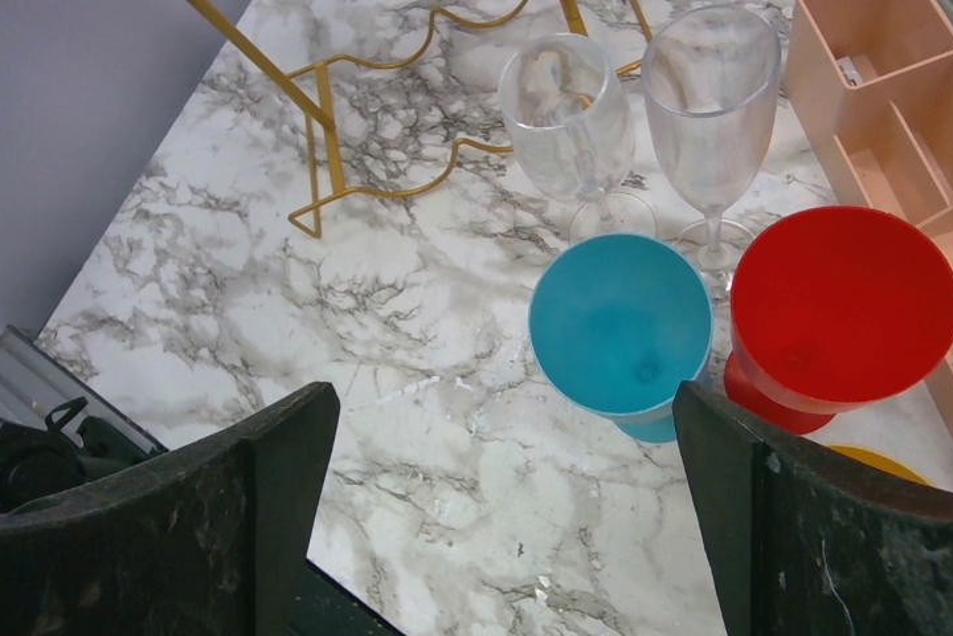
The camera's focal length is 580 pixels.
If the red cup @ (x=845, y=294) is going to bump into the blue cup @ (x=620, y=312) by moving sideways, it has to move which way in the picture, left or right? -> left
Which way should a wrist camera swing, left or right, to re-center its view from the blue cup @ (x=620, y=312) to the red cup @ (x=845, y=294)? -> right
